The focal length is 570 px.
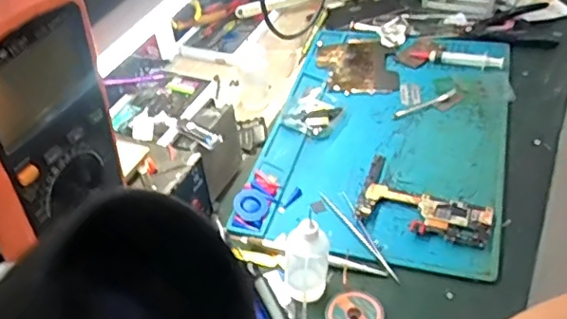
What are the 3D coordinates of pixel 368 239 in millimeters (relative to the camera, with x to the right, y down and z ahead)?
(78, 74, 533)

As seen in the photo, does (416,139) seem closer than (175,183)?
No

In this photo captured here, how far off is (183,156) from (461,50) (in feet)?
1.323

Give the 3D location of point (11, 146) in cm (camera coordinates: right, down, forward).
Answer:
(-13.2, -0.6, 26.8)

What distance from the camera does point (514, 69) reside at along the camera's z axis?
0.712m

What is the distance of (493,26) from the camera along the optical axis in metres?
0.772

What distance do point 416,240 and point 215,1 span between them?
0.535 m

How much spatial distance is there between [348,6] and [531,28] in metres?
0.250

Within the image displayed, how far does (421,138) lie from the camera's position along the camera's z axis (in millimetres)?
628

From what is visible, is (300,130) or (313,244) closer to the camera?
(313,244)

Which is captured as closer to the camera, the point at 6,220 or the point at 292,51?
the point at 6,220

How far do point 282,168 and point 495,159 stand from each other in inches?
8.50

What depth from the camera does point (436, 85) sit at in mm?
708

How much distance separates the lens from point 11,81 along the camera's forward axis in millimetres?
257

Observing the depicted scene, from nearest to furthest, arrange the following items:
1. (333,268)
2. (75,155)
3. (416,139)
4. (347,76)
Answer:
1. (75,155)
2. (333,268)
3. (416,139)
4. (347,76)

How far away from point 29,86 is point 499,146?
48.9 centimetres

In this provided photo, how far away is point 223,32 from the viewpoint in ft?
2.766

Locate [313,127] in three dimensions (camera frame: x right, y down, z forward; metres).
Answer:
(0.034, -0.036, 0.648)

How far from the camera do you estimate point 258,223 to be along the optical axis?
55.4 cm

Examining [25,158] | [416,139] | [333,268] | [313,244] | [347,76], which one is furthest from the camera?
[347,76]

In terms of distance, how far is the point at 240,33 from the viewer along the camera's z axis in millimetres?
853

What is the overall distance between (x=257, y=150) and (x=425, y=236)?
0.212 m

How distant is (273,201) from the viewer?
0.574m
